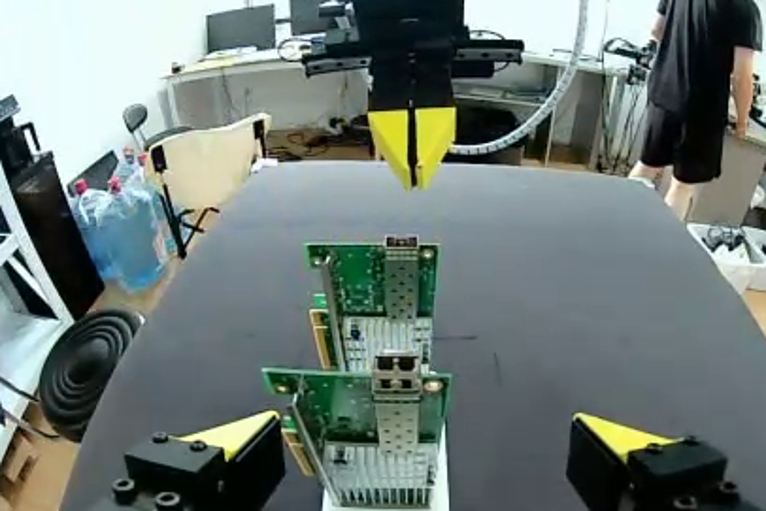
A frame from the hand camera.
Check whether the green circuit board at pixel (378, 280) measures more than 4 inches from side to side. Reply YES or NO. NO.
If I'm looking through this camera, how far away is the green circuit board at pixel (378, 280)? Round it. 20 centimetres.
